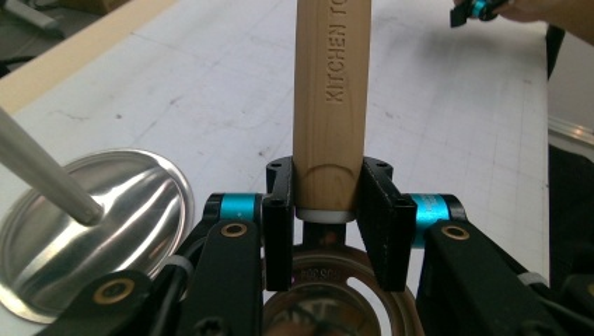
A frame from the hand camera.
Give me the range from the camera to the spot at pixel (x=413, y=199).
0.074m.
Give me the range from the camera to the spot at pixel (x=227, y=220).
0.071m.
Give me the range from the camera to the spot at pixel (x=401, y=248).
0.069m.
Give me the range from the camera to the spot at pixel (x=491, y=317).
0.046m.
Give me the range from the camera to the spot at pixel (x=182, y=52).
0.374m.
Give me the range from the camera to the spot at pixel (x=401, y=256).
0.069m.
